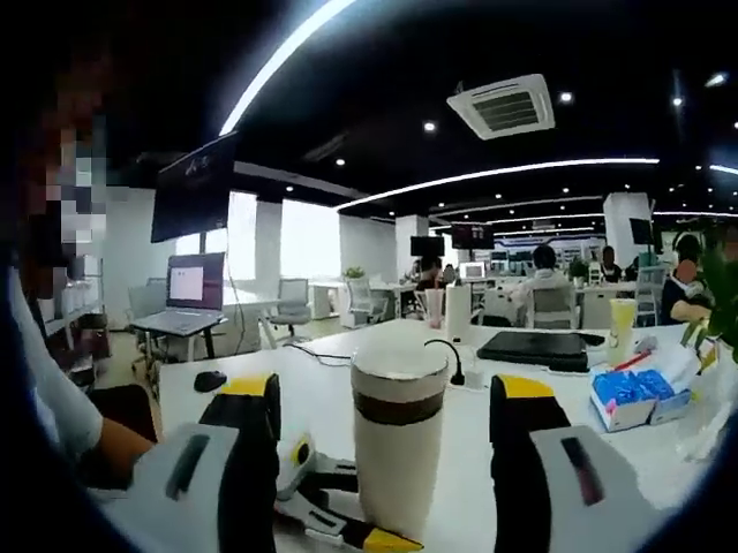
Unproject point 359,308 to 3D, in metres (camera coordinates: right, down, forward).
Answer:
(-0.346, 0.615, 3.715)

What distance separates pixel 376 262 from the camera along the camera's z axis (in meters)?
6.739

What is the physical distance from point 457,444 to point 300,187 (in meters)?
5.499

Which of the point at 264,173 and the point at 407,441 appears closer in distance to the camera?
the point at 407,441

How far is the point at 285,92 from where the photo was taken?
204.2 cm

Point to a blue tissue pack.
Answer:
(632, 398)

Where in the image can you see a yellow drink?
(624,323)

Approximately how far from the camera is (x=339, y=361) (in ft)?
2.315

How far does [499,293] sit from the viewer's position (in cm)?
252.9

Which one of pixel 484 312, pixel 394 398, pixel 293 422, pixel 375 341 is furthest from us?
pixel 484 312

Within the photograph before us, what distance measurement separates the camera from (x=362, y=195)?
5501mm

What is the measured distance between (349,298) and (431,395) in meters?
3.748

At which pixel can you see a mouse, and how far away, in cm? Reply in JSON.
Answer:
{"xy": [210, 380], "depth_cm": 43.2}

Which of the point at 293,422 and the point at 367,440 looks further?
the point at 293,422

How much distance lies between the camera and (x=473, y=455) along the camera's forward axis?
26.3 centimetres

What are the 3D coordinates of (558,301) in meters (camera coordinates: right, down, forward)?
(1.567, 0.293, 1.730)

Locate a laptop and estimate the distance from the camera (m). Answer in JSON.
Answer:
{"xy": [190, 294], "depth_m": 0.759}

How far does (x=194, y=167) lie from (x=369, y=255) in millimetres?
5920

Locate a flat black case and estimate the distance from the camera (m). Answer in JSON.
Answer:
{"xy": [541, 347], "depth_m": 0.582}

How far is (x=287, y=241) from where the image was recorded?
5.037 metres

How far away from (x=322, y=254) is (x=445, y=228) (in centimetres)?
335.4

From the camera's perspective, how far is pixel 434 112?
2.484 m
